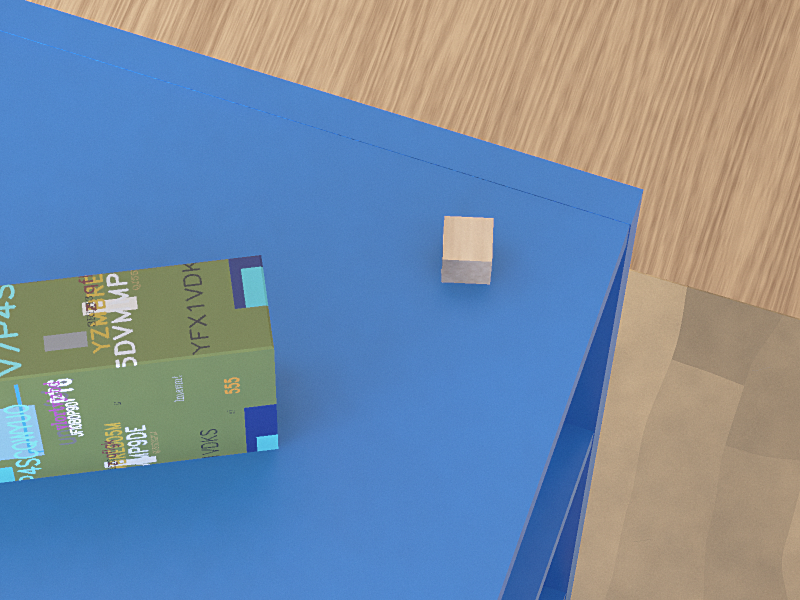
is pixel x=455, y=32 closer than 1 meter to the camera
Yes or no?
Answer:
no
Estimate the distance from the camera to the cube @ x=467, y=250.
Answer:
It's about 1.20 meters away.
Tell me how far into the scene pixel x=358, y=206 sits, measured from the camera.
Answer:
Pixel x=358, y=206 sits about 1.23 meters away.
